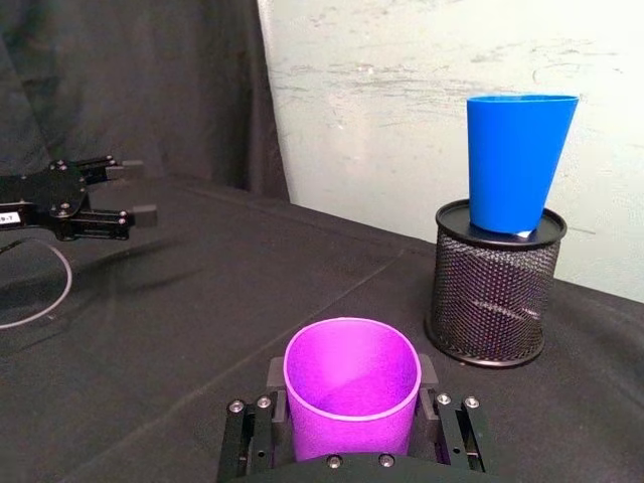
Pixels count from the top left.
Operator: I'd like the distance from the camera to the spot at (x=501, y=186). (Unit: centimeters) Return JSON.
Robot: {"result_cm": 24.3}
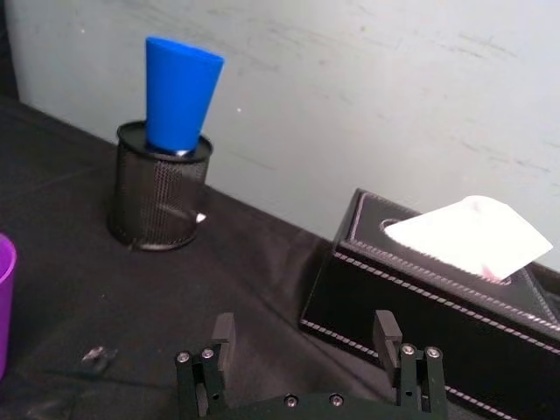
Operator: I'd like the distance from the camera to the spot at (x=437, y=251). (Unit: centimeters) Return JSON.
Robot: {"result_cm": 27.9}
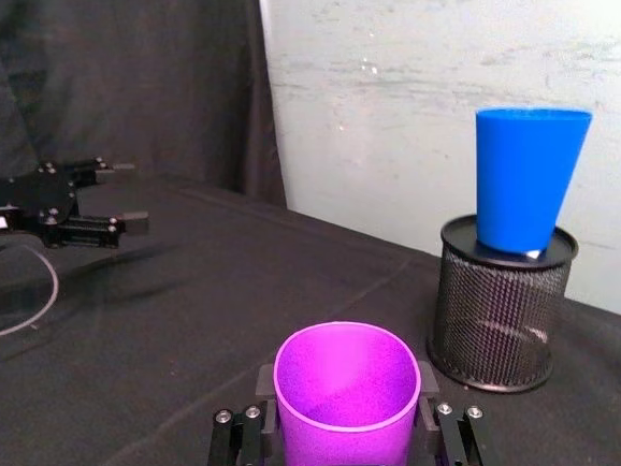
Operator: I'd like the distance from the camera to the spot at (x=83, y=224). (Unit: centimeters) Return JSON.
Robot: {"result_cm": 32.9}
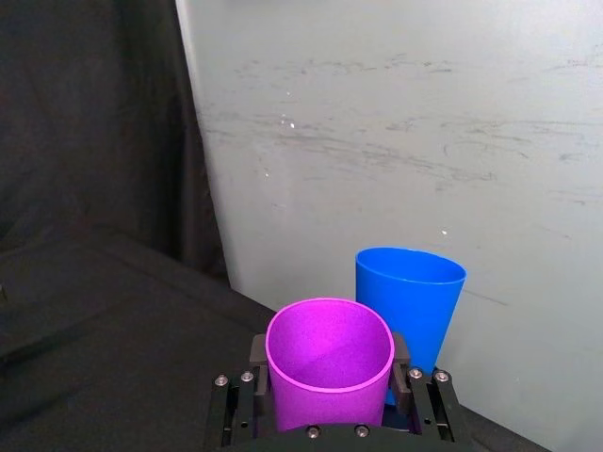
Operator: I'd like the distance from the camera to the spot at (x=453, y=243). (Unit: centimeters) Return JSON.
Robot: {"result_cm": 57.5}
